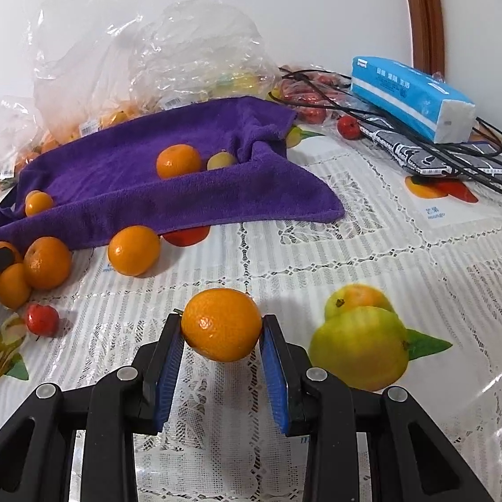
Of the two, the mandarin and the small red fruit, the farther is the small red fruit.
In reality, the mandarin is 3.2 centimetres wide.
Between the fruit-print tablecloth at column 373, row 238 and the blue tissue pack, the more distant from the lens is the blue tissue pack.
